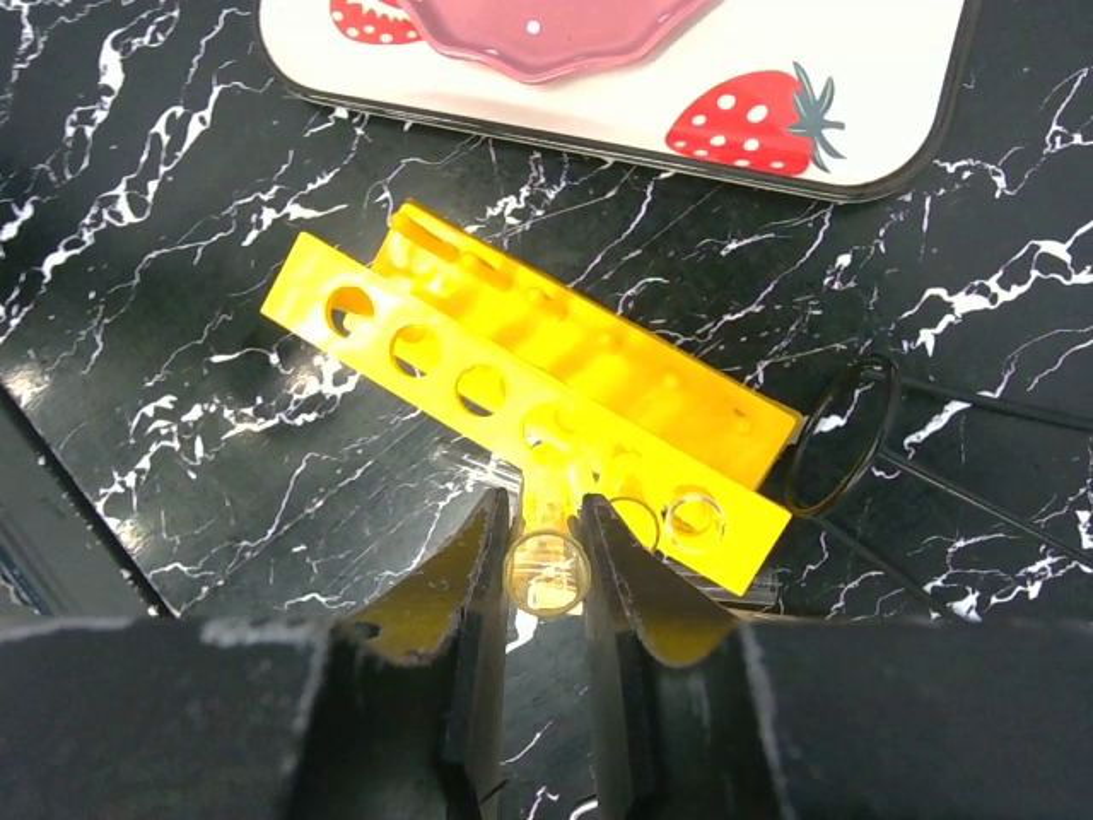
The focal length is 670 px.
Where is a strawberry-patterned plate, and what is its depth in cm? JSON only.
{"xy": [810, 98], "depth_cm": 32.7}
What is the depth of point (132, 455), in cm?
39.2
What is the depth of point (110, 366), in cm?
39.0
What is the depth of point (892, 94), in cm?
31.9
